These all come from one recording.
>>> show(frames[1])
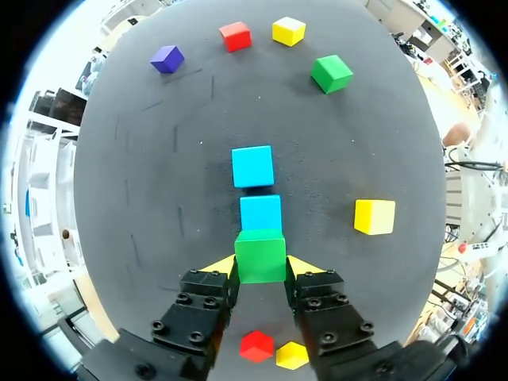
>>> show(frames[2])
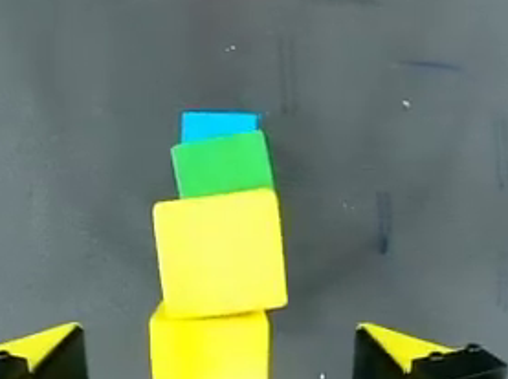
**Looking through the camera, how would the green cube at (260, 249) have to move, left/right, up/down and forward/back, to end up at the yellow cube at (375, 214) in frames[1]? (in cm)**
Right 9.8 cm, up 1.7 cm, forward 1.8 cm

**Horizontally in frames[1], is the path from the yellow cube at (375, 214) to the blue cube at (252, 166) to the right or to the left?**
Left

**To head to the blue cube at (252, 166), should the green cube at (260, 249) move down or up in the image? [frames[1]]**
Up

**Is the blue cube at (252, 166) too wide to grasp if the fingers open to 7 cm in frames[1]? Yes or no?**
No

